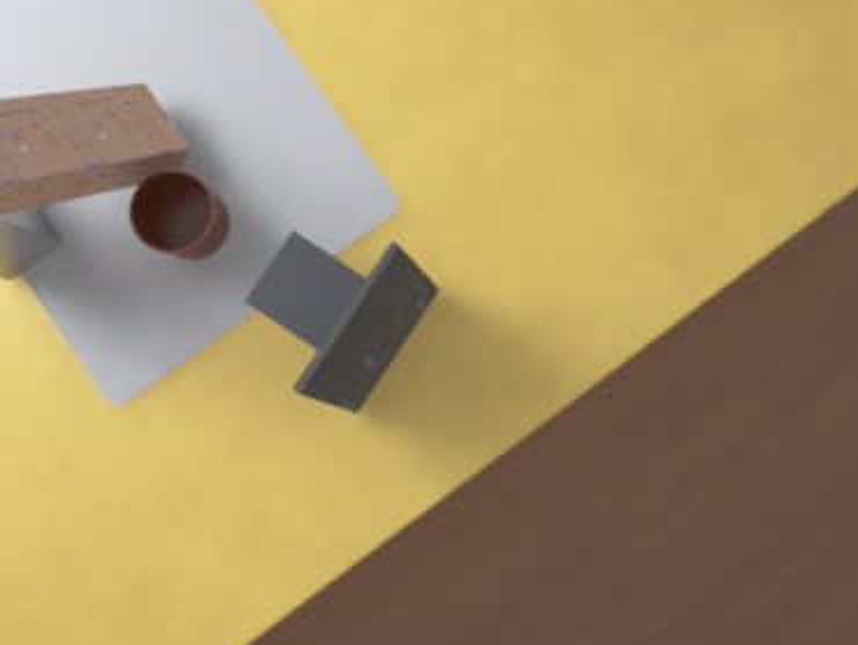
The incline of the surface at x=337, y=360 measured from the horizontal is 77°.
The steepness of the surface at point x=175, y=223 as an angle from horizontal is 0°.
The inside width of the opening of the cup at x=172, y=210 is 58 millimeters.
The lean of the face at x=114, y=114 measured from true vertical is 41°.
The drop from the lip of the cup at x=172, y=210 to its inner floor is 37 millimeters.
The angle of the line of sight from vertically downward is 6°.
